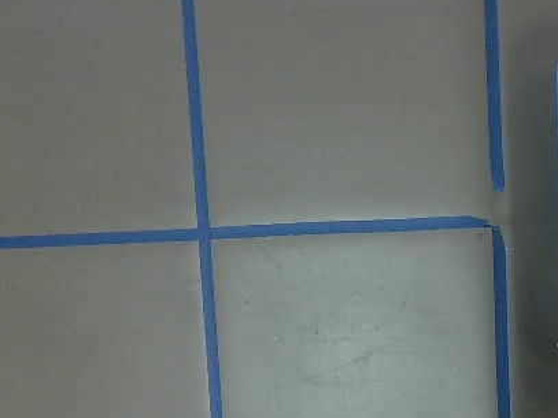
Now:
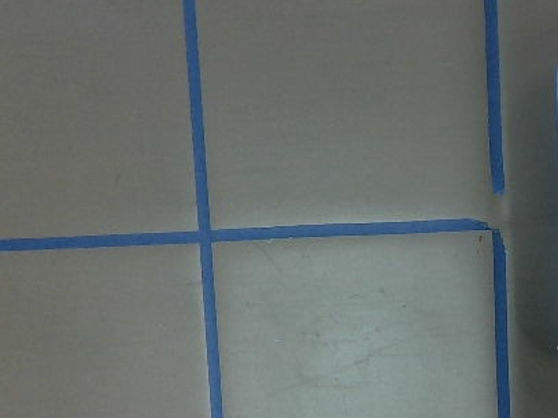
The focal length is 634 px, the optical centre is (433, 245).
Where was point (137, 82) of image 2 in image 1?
[136, 79]
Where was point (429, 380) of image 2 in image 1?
[429, 378]
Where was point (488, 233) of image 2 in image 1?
[488, 230]
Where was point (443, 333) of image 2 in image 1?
[443, 331]
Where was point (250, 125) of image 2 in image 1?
[249, 122]
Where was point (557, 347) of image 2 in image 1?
[557, 345]
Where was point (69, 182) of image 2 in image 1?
[67, 180]
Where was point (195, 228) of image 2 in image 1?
[194, 225]
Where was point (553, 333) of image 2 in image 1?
[553, 331]
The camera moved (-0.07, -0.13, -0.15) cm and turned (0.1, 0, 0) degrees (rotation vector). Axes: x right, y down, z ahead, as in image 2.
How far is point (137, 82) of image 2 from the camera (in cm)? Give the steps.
Match in image 1: (136, 79)
Lens distortion: small
Corrected for the turn = (136, 79) rotated by (-0.1, 0, 0) degrees = (136, 80)
Shift in y = 80 - 82 = -2 px, too small to triangulate
Estimated depth ≈ 51.7 cm
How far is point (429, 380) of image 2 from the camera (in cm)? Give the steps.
Match in image 1: (429, 378)
Lens distortion: small
Corrected for the turn = (429, 378) rotated by (-0.1, 0, 0) degrees = (429, 379)
Shift in y = 379 - 380 = -1 px, too small to triangulate
Estimated depth ≈ 52.2 cm
